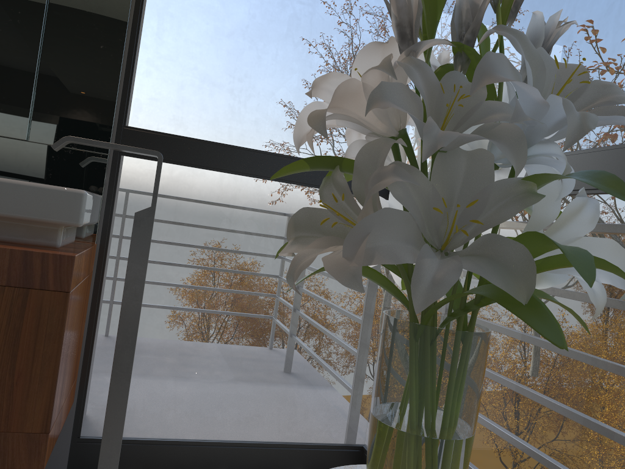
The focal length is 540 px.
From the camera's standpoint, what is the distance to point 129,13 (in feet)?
5.45

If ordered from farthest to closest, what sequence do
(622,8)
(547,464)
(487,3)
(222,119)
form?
(547,464), (222,119), (622,8), (487,3)

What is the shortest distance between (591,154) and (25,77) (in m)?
1.50

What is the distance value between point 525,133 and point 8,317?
3.62 feet

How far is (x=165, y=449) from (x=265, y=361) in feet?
19.4

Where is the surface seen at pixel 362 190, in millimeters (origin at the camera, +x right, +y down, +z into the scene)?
(61, -47, 663)

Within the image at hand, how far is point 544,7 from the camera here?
11.1 ft

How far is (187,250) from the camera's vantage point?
4.09m

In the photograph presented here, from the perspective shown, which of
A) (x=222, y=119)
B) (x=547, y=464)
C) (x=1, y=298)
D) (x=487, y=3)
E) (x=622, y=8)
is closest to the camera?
(x=487, y=3)

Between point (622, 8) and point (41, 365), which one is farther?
point (622, 8)

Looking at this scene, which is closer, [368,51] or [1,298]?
[368,51]

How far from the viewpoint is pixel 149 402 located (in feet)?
19.8

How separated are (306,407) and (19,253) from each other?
19.9ft

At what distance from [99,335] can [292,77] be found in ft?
14.4

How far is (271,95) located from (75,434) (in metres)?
3.22

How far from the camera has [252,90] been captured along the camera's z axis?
4.31 meters

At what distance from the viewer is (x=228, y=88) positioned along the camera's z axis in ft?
13.8

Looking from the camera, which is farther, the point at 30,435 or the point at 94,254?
the point at 94,254

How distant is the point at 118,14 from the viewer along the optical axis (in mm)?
1652

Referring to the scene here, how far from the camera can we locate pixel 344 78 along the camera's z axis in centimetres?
73

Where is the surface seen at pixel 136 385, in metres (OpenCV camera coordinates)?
(-2.02, 1.79, 6.21)

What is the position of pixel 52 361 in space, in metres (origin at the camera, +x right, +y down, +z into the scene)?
(-0.58, 0.29, 1.20)

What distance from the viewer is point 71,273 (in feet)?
3.96
